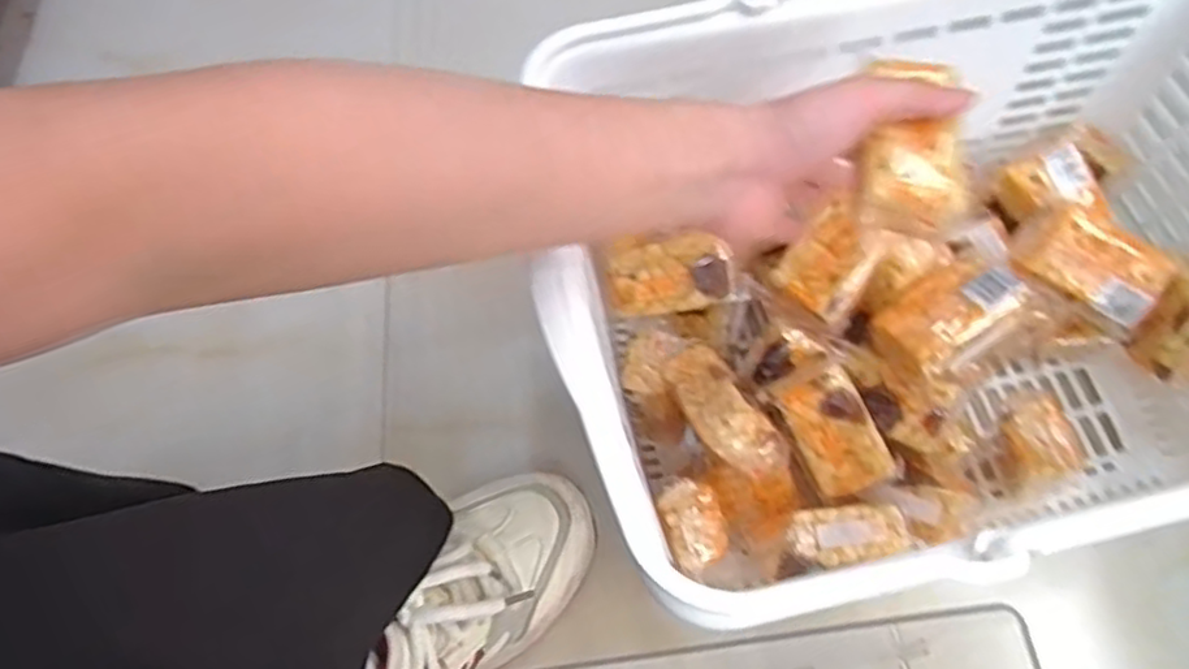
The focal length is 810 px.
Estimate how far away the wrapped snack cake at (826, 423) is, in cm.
47.4
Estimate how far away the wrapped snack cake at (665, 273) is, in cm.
50.8
